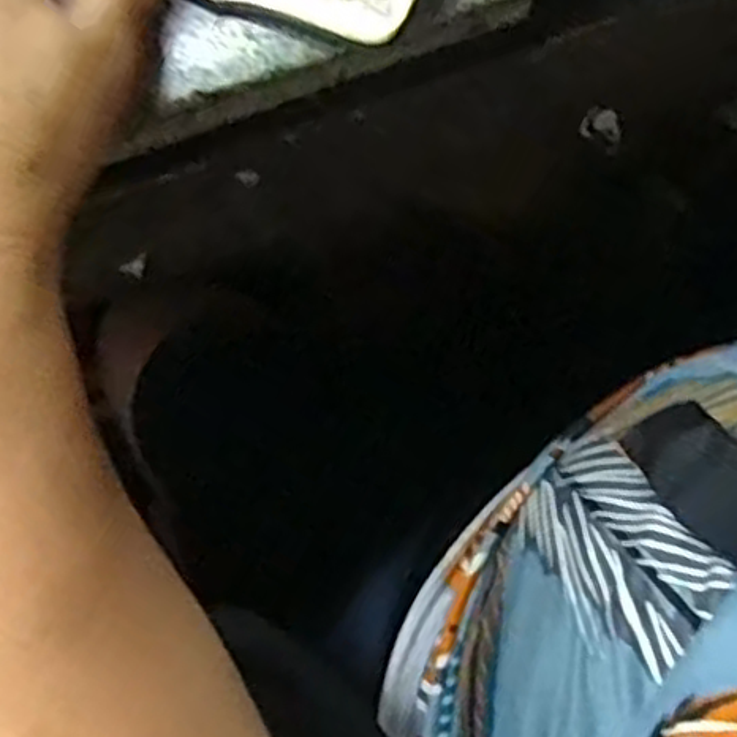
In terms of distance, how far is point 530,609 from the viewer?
0.349 metres

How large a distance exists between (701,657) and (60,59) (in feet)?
0.738

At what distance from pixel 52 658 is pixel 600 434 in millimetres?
228

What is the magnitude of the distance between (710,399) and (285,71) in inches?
7.42

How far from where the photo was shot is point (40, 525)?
0.229m

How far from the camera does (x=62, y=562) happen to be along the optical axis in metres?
0.230

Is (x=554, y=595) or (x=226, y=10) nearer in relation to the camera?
(x=226, y=10)

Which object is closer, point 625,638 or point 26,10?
point 26,10

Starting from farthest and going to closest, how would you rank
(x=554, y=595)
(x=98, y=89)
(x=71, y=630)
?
(x=554, y=595) → (x=98, y=89) → (x=71, y=630)

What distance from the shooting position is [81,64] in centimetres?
24.9

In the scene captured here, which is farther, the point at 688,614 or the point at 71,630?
the point at 688,614

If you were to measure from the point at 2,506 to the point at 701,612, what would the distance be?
8.16 inches

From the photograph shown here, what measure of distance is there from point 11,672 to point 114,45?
159 millimetres

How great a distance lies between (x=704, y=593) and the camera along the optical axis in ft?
0.997

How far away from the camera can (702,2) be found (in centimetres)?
32.9

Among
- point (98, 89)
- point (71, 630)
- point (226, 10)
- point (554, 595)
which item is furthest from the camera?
point (554, 595)

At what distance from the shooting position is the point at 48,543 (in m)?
0.229

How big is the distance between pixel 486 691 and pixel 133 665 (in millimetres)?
158

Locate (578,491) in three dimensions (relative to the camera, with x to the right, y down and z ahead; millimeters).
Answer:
(79, 46, 362)

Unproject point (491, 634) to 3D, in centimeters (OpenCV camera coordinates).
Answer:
(4.6, 9.9, 36.3)

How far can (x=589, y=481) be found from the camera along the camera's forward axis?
361 millimetres

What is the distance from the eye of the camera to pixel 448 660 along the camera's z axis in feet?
1.236

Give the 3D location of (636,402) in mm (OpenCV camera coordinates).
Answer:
(107, 13, 382)
